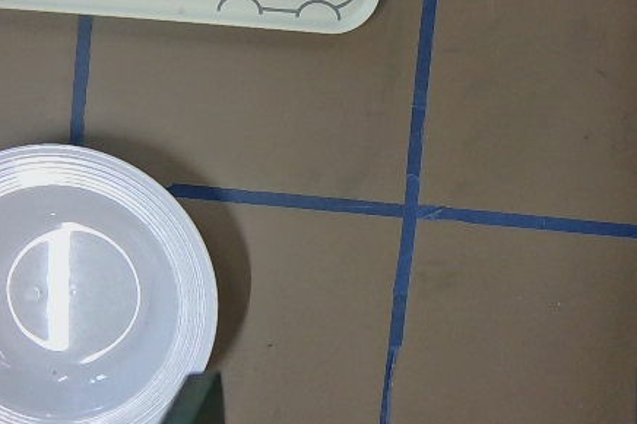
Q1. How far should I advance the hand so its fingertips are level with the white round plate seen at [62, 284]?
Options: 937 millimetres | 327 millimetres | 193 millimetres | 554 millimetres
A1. 327 millimetres

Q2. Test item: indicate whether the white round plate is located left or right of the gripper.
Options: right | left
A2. left

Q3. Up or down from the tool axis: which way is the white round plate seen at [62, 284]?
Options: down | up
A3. down

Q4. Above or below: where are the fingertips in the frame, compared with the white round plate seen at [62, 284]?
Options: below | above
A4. below

